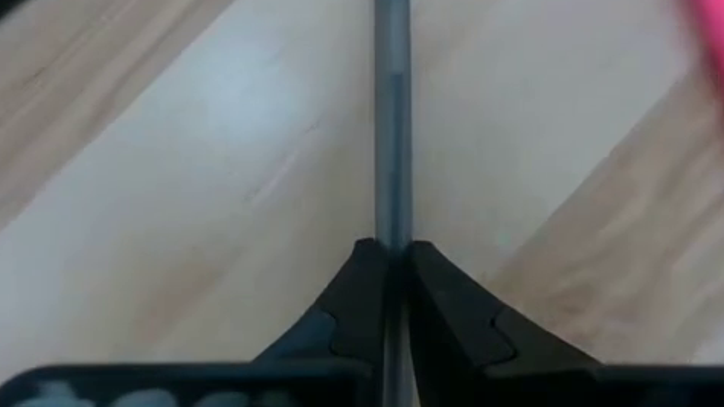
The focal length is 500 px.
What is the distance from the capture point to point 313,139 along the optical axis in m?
0.114

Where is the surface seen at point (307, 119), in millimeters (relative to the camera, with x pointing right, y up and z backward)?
(-13, 20, -114)

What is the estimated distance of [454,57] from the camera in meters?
0.115

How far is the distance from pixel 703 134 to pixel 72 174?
0.148 m

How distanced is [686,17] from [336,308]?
11.0 cm

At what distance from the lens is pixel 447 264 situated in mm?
95

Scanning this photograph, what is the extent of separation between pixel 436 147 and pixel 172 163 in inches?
2.41

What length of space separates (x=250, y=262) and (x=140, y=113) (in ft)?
0.141

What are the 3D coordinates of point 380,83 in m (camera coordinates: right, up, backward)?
(0.004, 0.027, -0.111)

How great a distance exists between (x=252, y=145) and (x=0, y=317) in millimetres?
69

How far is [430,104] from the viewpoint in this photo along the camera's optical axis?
115 mm

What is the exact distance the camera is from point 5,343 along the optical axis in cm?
11.2

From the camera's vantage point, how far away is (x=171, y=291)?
0.113m

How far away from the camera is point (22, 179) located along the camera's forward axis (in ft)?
0.367

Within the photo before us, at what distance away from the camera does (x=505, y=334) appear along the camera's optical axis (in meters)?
0.067

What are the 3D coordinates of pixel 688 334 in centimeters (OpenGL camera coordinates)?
(7.6, -3.1, -11.6)

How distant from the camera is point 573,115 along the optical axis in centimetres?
11.6

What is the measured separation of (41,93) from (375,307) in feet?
0.309
